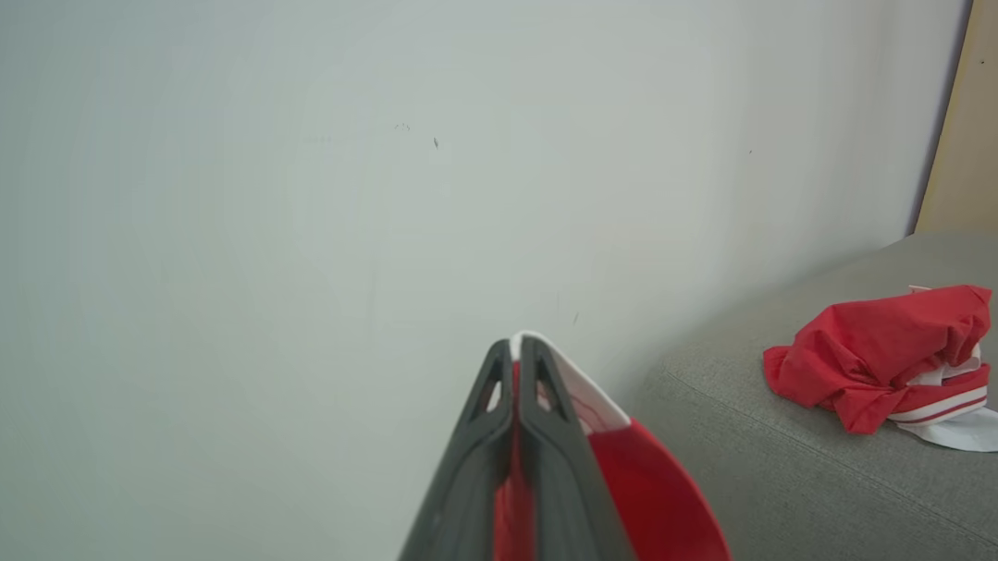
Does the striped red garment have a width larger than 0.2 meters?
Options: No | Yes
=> No
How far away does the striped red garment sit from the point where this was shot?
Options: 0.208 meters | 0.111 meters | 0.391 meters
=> 0.391 meters
